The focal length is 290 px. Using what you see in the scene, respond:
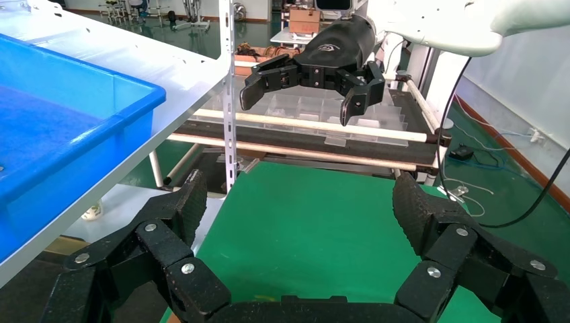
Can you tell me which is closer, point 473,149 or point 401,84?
point 401,84

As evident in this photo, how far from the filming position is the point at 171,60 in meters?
0.630

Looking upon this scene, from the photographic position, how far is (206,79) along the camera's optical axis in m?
0.581

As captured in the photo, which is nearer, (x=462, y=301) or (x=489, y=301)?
(x=489, y=301)

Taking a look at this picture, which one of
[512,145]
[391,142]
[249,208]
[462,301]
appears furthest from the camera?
[512,145]

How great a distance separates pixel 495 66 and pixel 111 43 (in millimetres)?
3759

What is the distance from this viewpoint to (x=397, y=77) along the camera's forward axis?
1.534 m

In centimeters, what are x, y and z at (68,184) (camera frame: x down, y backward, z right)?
(1.7, -25.6, -19.1)

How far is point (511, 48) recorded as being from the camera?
2947 mm

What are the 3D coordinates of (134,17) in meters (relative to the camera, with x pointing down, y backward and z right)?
(-2.633, -5.161, -2.695)

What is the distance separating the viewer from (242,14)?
5594 millimetres

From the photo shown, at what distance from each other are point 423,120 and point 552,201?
1.979 m

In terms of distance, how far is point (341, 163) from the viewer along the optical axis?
1.082m

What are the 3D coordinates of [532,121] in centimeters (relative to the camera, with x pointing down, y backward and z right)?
(-39.0, -258.8, 220.8)

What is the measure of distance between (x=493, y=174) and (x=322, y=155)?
223.6 centimetres

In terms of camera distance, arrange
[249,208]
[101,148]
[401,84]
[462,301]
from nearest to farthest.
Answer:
[101,148] < [462,301] < [249,208] < [401,84]

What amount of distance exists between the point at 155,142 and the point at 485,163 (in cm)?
303.9

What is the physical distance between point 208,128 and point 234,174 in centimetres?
39.1

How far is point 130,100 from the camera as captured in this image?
367 mm

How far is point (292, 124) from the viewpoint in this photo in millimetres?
1042

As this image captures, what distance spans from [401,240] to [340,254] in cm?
14.8

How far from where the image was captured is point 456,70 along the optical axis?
162.1 centimetres

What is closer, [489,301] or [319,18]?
[489,301]
